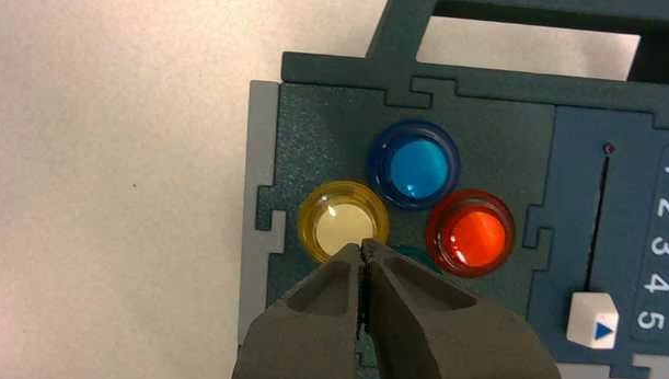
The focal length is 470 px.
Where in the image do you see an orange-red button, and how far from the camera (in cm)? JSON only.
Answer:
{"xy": [472, 232], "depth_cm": 16.4}

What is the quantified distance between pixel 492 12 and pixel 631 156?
73 millimetres

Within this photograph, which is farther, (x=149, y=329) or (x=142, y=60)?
(x=149, y=329)

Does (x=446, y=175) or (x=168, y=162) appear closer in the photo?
(x=446, y=175)

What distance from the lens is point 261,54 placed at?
9.56 inches

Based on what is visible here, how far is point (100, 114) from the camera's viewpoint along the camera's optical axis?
0.245 m

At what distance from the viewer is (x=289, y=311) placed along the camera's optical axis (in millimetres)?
87

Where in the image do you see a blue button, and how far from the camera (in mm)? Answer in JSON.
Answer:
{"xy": [414, 164], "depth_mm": 160}

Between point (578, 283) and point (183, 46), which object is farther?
point (183, 46)

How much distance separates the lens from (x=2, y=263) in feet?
0.840

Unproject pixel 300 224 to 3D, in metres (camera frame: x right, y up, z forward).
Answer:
(-0.012, -0.012, 0.168)

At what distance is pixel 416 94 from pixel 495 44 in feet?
0.365

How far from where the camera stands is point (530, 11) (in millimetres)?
164

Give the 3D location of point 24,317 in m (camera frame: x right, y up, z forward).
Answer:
(-0.175, -0.072, 0.262)

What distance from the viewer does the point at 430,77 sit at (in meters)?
0.163

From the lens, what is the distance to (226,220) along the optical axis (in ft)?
0.843

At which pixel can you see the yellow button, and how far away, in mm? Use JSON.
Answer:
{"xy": [344, 220], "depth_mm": 163}

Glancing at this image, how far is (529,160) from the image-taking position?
169 mm

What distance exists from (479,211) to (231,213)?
0.465 feet

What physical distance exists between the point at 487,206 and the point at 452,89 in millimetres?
43
